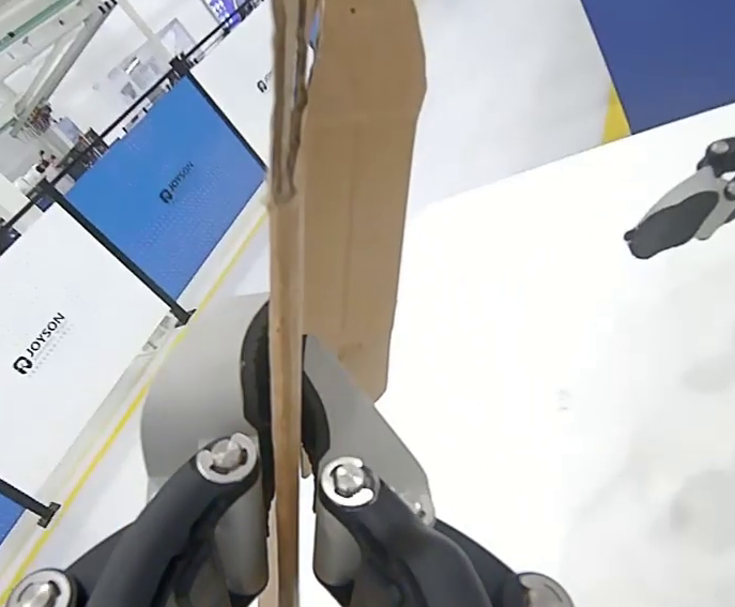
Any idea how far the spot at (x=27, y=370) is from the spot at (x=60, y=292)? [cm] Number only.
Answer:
47
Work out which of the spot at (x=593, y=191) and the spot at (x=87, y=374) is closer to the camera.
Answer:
spot at (x=593, y=191)
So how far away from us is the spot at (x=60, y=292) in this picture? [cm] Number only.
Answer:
263
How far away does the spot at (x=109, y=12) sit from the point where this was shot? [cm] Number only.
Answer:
603
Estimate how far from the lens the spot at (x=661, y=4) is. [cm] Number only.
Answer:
135
